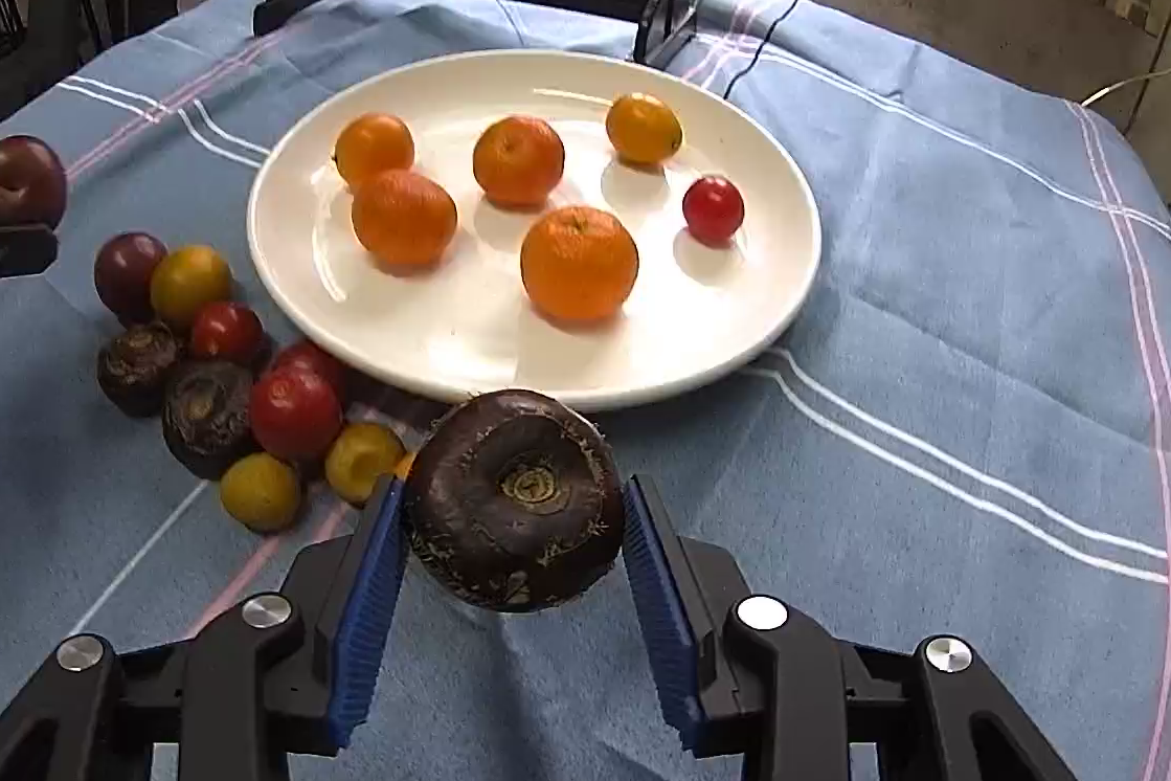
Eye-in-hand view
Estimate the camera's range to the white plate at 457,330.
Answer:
25.4 cm
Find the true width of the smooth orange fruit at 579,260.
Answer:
4.4 cm
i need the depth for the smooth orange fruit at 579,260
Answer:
23.4 cm
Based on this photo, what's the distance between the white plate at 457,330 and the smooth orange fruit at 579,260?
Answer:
5.6 cm
